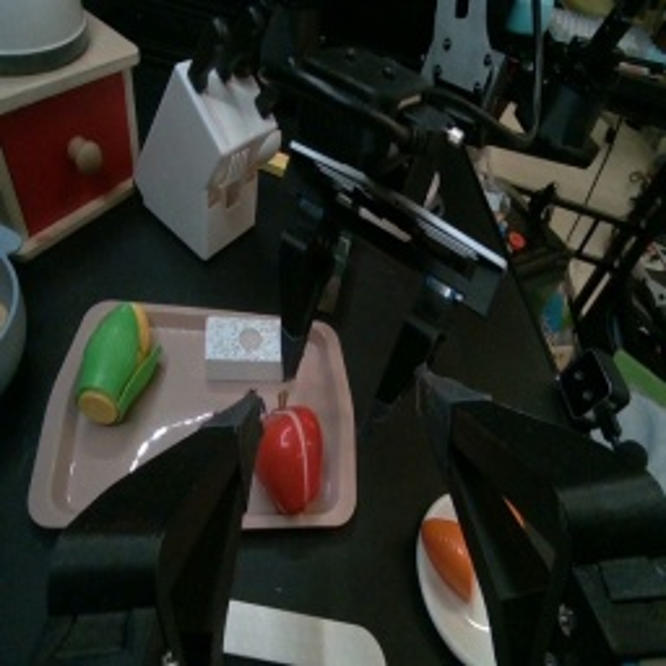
Query: What's the distance to the surface at (55, 180) from the camera position? (in m) Answer in JSON.
Result: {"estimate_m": 0.378}
Query: The surface at (300, 435) or the surface at (222, 334): which one is farther away from the camera? Answer in JSON.
Result: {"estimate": "surface at (222, 334)"}
Query: Estimate the camera's range to the surface at (597, 365). (in m) Answer in JSON.
Result: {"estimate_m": 0.402}
Query: For this image, determine the depth of the surface at (414, 620). (in m) Answer in JSON.
Result: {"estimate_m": 0.291}
Query: What depth would a depth sensor at the camera report for the surface at (373, 482)? (in m) Answer in JSON.
Result: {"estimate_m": 0.342}
Query: I need to know if the surface at (347, 560) is closer than 0.7m to the camera. Answer in JSON.
Result: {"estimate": true}
